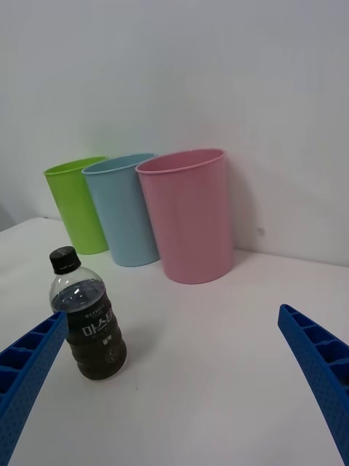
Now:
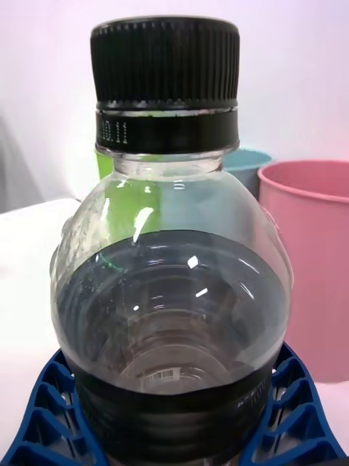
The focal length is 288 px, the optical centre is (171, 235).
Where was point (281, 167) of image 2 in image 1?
[155, 161]
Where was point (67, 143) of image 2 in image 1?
[26, 171]
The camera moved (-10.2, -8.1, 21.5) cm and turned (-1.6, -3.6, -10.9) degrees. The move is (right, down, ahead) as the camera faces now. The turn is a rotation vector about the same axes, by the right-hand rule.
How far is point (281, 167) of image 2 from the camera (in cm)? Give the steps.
Match in image 1: (155, 161)
Lens distortion: small
Corrected for the turn = (155, 161) rotated by (1.6, 3.6, 10.9) degrees = (188, 152)
Disparity in x = 188 - 281 = -93 px
Pixels from centre = 188 - 171 = 17 px
Depth = (focal length * move right - pixels from centre * move ahead) / disparity = (288 * (-10.2) - 17 * 21.5) / (-93) = (-2937.6 - 365.5) / (-93) = -3303.1 / (-93) = 35.5 cm
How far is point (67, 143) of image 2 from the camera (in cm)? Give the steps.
Match in image 1: (26, 171)
Lens distortion: small
Corrected for the turn = (26, 171) rotated by (1.6, 3.6, 10.9) degrees = (62, 140)
Disparity in x = 62 - 67 = -5 px, too small to triangulate
Depth ≈ 83.4 cm
